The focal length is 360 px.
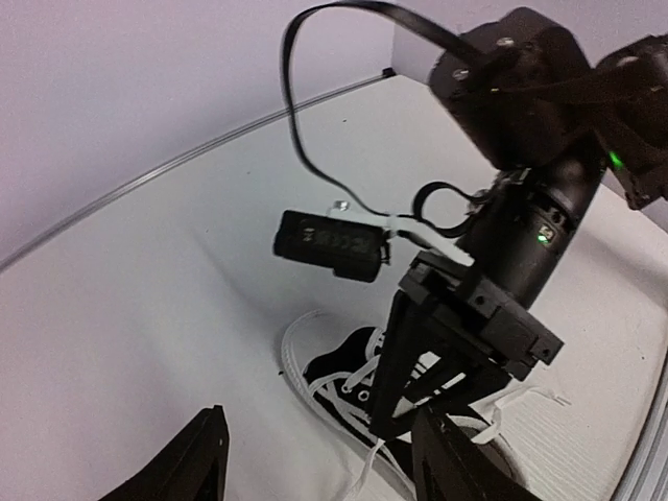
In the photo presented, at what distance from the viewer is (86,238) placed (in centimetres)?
42.6

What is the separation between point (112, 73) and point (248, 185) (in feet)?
0.90

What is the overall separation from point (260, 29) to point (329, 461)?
63.3 centimetres

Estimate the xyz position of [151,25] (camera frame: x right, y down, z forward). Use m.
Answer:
(-0.255, -0.321, 0.412)

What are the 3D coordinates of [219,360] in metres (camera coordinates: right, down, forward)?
(-0.101, 0.112, 0.318)

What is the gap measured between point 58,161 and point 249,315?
0.40m

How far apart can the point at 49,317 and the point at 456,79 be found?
1.556 feet

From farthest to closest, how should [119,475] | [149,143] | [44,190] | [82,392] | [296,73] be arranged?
1. [296,73]
2. [149,143]
3. [44,190]
4. [82,392]
5. [119,475]

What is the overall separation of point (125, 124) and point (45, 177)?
0.16 m

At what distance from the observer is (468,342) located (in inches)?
6.18

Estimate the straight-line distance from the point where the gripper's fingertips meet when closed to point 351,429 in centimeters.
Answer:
16.6

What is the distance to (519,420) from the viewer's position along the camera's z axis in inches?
10.63

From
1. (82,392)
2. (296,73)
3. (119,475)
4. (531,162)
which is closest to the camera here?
(531,162)

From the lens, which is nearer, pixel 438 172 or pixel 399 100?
pixel 438 172

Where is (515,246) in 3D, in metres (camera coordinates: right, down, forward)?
(0.093, 0.001, 0.158)

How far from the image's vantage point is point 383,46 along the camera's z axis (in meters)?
0.77

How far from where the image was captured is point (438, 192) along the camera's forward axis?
474 mm

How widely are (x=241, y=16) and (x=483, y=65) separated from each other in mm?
528

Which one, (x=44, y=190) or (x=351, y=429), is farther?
(x=44, y=190)

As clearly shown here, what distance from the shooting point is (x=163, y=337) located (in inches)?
13.07

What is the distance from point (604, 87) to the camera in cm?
11.3

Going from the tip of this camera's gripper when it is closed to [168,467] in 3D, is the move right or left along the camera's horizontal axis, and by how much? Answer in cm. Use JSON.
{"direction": "left", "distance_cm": 3.3}

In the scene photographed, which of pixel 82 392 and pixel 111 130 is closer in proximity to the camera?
pixel 82 392

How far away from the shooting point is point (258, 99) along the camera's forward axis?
0.63m

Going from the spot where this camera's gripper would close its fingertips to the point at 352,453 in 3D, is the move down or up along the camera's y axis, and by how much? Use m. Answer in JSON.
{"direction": "down", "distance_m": 0.123}

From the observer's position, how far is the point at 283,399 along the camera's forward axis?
0.29 m

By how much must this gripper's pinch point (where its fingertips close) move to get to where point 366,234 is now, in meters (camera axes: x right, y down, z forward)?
(0.020, -0.056, 0.075)
